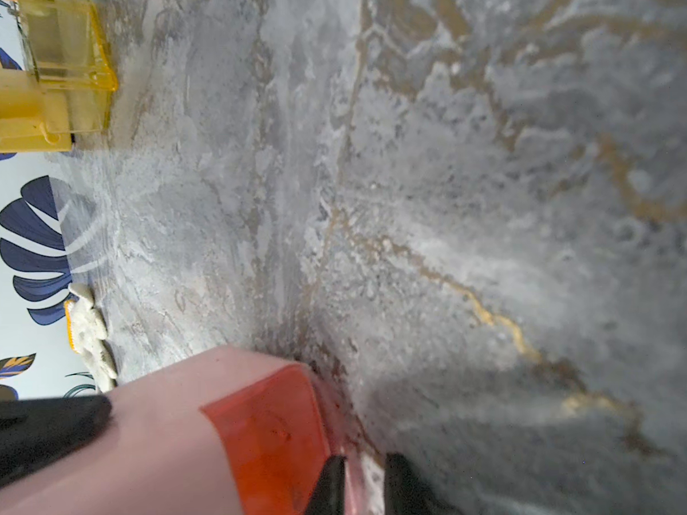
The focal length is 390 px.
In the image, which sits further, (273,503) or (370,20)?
(273,503)

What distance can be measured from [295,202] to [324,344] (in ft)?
0.126

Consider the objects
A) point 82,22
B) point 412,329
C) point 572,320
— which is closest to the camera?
point 572,320

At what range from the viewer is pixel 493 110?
6.1 cm

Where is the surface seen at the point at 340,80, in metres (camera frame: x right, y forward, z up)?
(0.000, 0.087, 0.037)

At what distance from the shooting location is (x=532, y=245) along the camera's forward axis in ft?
0.197

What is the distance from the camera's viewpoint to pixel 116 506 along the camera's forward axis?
3.12 inches

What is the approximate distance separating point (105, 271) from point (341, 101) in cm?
33.4

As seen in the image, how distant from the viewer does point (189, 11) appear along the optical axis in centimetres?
13.7

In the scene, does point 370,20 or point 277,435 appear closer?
point 370,20

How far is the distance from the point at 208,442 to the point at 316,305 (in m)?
0.041

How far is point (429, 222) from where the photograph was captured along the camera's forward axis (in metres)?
0.075

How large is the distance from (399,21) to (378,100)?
0.045 feet

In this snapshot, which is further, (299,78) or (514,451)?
(299,78)

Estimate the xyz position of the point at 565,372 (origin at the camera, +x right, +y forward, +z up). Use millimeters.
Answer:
(36, 59, -17)

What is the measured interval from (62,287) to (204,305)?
55.6 cm

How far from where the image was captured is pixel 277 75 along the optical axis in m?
0.104

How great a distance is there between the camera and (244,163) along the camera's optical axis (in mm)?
127

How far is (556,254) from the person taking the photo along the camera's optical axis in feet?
0.188

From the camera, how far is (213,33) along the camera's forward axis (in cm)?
12.7

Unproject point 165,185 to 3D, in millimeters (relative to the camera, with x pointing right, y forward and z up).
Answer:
(-84, 189, 32)

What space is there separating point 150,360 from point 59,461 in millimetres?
210

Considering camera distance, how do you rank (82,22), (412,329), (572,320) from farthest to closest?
(82,22), (412,329), (572,320)
